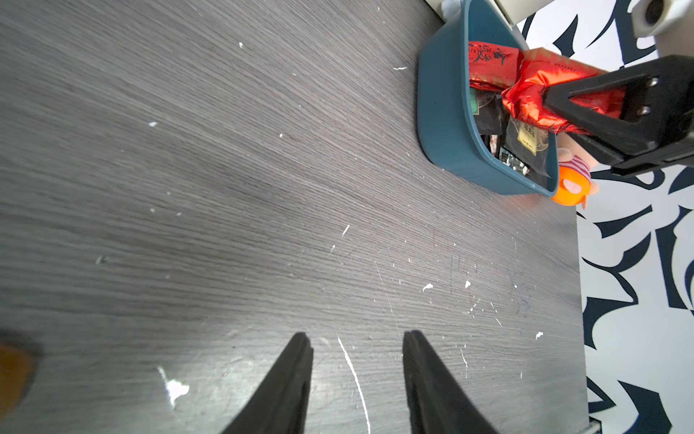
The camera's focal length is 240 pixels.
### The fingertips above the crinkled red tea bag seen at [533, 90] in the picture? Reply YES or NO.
NO

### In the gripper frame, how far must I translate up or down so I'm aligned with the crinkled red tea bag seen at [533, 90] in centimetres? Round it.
up: 8

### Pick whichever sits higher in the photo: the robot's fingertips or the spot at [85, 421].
the robot's fingertips

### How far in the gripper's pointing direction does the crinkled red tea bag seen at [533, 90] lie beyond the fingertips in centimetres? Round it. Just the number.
17

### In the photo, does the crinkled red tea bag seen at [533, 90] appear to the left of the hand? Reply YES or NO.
NO

